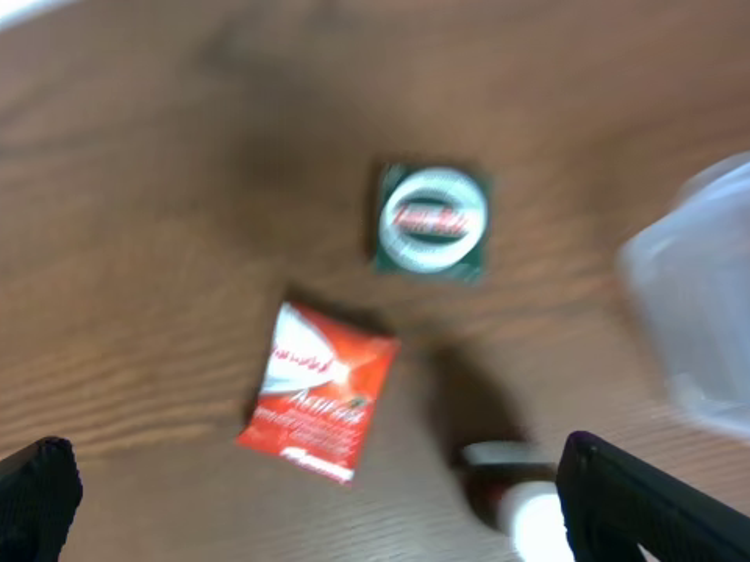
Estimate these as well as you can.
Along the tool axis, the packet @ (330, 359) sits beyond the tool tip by 0.167 m.
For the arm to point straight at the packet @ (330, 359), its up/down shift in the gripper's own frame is 0.093 m down.
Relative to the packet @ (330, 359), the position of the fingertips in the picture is lower.
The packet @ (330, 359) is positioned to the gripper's right.
